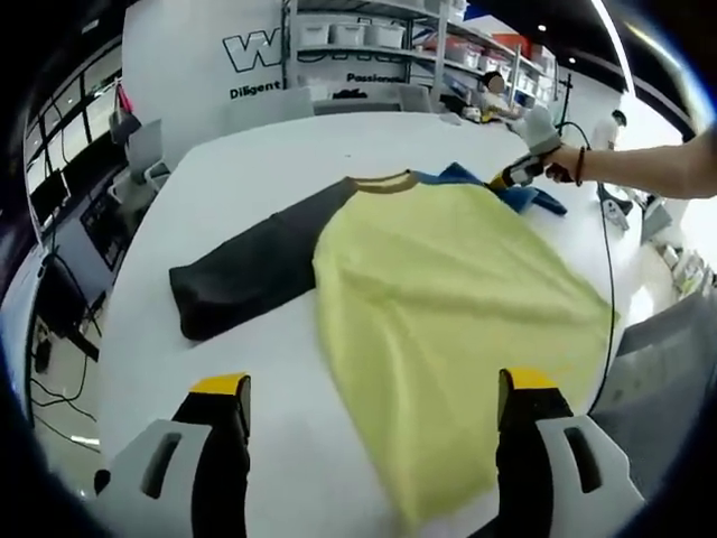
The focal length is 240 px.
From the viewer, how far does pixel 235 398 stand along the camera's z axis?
70 mm

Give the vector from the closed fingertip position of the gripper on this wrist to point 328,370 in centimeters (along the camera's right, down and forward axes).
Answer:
(-2.5, 2.9, 4.8)

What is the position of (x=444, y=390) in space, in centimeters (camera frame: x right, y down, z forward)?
(6.1, 9.3, 15.7)

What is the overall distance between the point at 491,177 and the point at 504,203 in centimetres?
13.1

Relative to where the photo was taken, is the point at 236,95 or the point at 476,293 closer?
the point at 476,293

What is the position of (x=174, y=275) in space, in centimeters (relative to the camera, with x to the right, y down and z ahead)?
(-21.7, 0.7, 20.8)

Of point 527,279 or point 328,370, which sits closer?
point 328,370

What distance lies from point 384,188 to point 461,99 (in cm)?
306.5

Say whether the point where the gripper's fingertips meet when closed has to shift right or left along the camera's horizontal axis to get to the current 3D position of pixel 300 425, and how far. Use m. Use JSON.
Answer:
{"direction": "left", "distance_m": 0.043}

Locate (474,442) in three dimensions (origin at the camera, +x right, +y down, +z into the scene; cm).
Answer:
(8.1, 12.7, 12.6)

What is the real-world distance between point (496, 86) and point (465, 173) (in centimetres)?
238.7

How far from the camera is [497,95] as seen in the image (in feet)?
5.472

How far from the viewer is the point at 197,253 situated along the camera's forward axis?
26.0cm

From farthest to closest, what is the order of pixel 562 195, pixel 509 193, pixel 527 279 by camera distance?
pixel 562 195 → pixel 509 193 → pixel 527 279

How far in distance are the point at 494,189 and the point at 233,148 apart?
2.379 ft

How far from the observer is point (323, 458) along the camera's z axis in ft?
0.406

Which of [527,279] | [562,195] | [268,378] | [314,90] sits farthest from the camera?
[314,90]

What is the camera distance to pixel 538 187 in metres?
0.455

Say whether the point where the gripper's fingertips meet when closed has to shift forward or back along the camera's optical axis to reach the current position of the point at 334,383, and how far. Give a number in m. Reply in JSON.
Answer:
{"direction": "forward", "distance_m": 0.041}

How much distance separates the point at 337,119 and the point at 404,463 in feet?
3.307

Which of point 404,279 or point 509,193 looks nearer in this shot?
point 404,279

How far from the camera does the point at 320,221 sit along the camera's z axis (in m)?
0.292

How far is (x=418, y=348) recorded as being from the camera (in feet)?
0.600

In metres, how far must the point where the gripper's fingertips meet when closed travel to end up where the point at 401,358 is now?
0.065

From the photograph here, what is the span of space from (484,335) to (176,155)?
280.0cm

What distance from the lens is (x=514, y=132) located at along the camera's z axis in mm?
1061

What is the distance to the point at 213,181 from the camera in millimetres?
419
